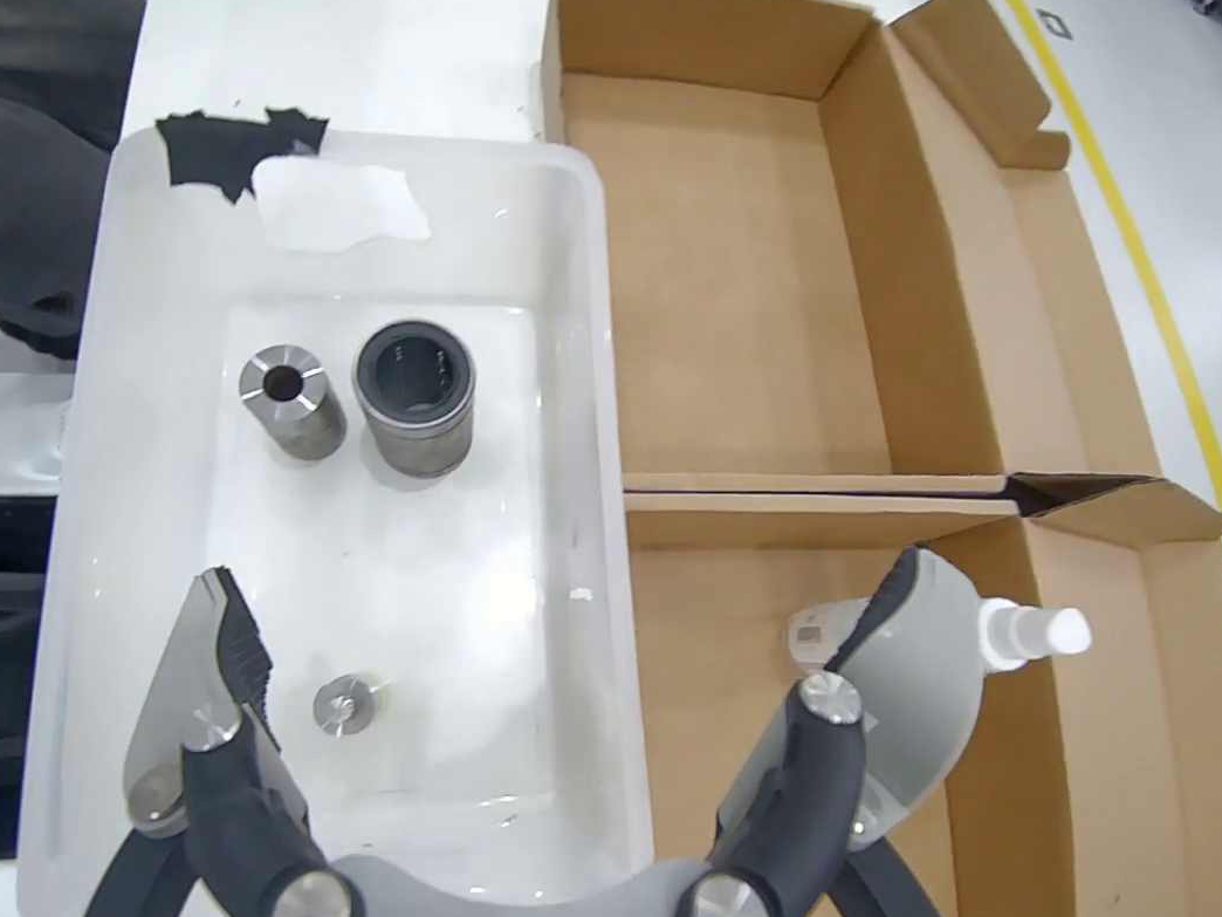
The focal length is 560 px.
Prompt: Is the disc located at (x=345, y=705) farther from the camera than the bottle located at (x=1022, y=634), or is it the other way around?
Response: disc

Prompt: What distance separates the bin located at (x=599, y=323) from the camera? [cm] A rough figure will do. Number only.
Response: 22

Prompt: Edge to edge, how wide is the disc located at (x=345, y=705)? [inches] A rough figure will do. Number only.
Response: 1

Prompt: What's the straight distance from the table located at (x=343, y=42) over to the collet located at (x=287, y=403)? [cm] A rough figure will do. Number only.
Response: 29

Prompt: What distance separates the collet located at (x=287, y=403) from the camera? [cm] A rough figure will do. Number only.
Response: 25

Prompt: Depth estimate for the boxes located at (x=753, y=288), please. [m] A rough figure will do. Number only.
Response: 0.35

